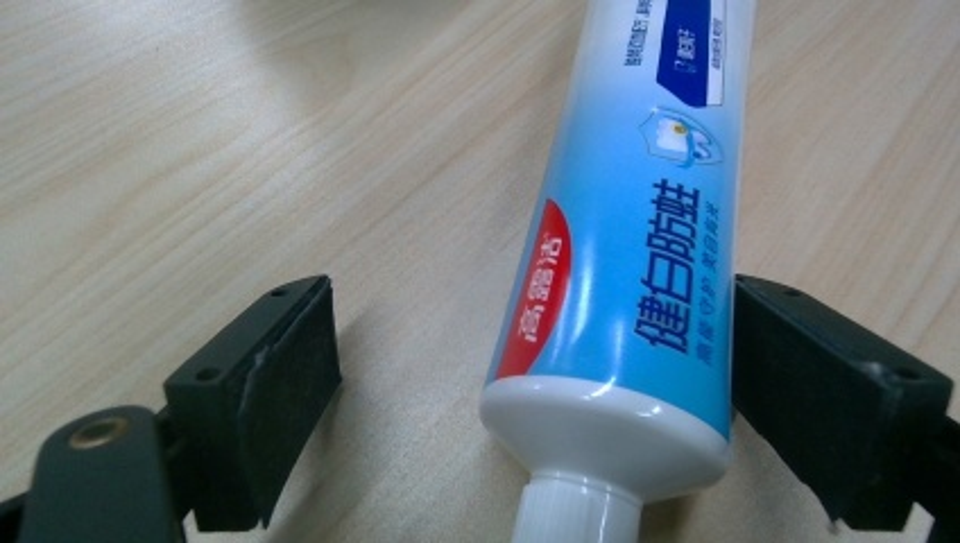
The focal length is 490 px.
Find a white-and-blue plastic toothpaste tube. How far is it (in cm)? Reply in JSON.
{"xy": [605, 403], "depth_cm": 6.4}
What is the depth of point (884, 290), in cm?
11.3
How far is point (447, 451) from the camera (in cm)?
9.6
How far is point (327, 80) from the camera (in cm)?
14.5
